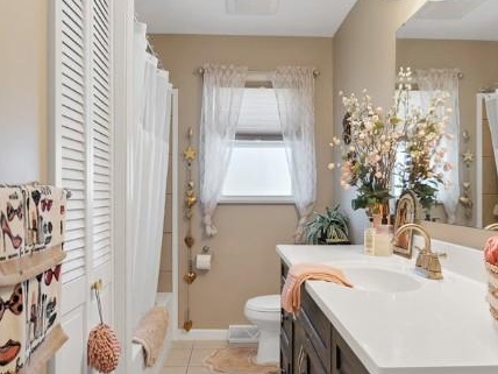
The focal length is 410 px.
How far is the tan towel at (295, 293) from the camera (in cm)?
148.6
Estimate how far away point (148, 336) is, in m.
2.484
